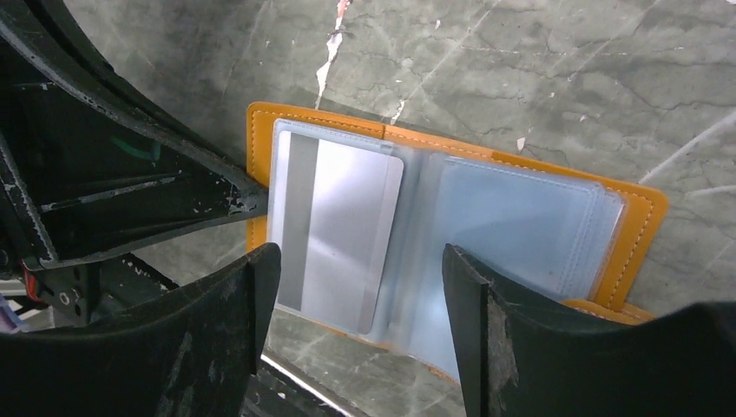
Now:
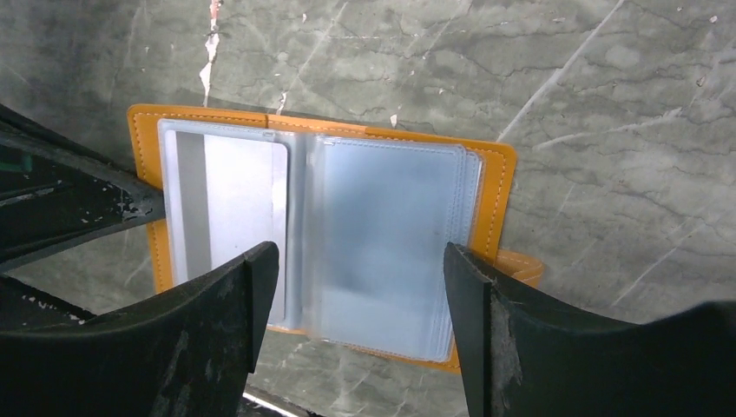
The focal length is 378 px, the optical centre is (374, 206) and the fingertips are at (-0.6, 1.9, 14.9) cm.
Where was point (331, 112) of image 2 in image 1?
[450, 127]
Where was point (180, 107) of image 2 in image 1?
[297, 108]
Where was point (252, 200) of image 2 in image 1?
[358, 210]
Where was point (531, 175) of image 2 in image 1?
[677, 224]
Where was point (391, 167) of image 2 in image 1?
[513, 196]
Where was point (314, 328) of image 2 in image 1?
[398, 345]
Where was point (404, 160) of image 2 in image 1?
[529, 190]
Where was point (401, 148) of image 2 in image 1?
[528, 178]
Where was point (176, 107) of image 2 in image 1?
[293, 107]
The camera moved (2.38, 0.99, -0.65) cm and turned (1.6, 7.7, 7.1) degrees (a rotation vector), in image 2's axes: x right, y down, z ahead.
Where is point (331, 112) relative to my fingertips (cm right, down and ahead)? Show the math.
Same point in image 1: (450, 127)
Lens distortion: small
Corrected for the turn = (450, 127) rotated by (-1.6, -7.7, -7.1) degrees = (389, 134)
Disparity in x = 389 - 331 = 58 px
Pixels from centre = 389 - 374 = 15 px
Depth = (focal length × move right - pixels from centre × move ahead) / disparity = (378 × 2.38 - 15 × (-0.65)) / 58 = (899.64 - (-9.75)) / 58 = 909.39 / 58 = 15.7 cm
Right of the camera = (x - centre x) × depth / focal length = (331 - 374) × 15.7 / 378 = -1.8 cm
Down from the camera = (y - centre y) × depth / focal length = (112 - 206) × 15.7 / 378 = -3.9 cm
From the fingertips = (right, down, depth) - fingertips = (-1.8, -3.9, 15.7) - (-0.6, 1.9, 14.9) = (-1.2, -5.8, 0.8) cm
If I closed now, would that point be between the fingertips? no
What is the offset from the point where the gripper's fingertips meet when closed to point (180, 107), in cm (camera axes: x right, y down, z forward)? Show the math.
Same point in image 1: (297, 108)
Lens distortion: small
Corrected for the turn = (297, 108) rotated by (-1.6, -7.7, -7.1) degrees = (232, 129)
Disparity in x = 232 - 180 = 52 px
Pixels from centre = 232 - 374 = -142 px
Depth = (focal length × move right - pixels from centre × move ahead) / disparity = (378 × 2.38 - (-142) × (-0.65)) / 52 = (899.64 - 92.3) / 52 = 807.34 / 52 = 15.5 cm
Right of the camera ≈ -8.1 cm
Down from the camera ≈ -4.1 cm
From the fingertips = (right, down, depth) - fingertips = (-8.1, -4.1, 15.5) - (-0.6, 1.9, 14.9) = (-7.5, -6.0, 0.6) cm
If I closed now, would that point be between the fingertips? no
